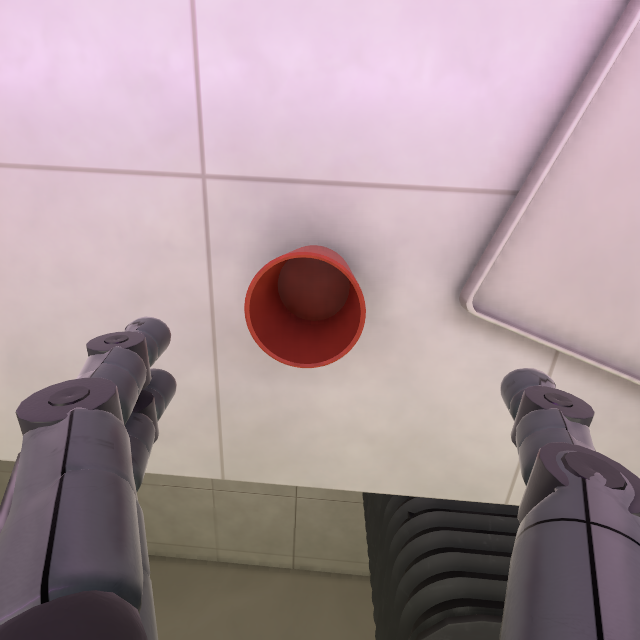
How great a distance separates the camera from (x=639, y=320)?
25.0 centimetres

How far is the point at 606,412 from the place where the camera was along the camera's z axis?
0.927 ft

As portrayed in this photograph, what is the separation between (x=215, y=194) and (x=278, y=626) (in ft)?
6.195

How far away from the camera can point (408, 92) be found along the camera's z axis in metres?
0.211

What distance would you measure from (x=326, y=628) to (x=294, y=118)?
6.381ft

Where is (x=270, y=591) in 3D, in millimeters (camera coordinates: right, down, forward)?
(-244, 1340, 1529)

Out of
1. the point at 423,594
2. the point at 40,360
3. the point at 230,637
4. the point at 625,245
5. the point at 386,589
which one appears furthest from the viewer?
the point at 230,637

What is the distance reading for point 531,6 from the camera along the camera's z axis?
19.3 centimetres

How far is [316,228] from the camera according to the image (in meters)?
0.244

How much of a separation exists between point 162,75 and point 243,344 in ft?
0.679

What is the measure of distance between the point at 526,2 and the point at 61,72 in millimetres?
313

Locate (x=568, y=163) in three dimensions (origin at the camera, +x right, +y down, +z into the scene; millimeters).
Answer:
(174, -109, 216)

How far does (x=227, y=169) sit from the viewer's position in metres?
0.233

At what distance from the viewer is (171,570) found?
1593 millimetres

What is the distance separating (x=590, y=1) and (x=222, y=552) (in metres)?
2.119

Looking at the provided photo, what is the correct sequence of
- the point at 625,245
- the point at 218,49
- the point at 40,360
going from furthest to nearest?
the point at 40,360, the point at 625,245, the point at 218,49

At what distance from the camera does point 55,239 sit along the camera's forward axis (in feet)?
0.847

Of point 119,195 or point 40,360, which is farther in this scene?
point 40,360

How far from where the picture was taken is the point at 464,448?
30.4 centimetres

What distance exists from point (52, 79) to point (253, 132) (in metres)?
0.146

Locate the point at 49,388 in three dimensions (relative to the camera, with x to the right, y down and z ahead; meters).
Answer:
(-0.062, 0.016, 0.071)

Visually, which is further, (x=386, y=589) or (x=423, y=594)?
(x=386, y=589)
